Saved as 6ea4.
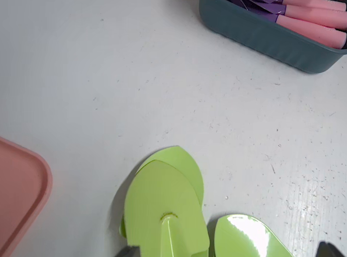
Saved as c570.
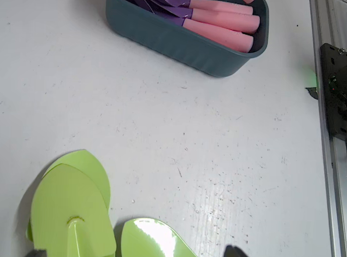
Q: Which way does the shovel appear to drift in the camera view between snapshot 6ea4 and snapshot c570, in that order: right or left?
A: left
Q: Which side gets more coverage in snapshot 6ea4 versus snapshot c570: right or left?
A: left
